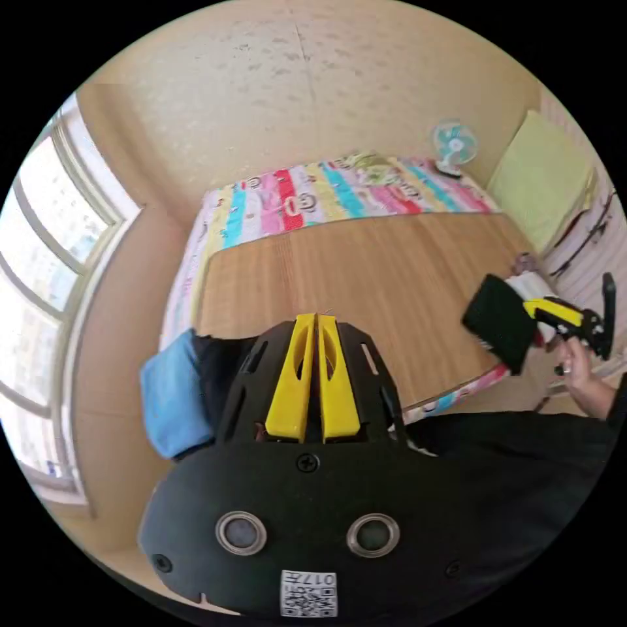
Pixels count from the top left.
* **the spot at (443, 289) camera distance:** 23.9 inches
* **the spot at (372, 304) depth:** 24.0 inches
* **the spot at (288, 251) distance from lens:** 29.1 inches
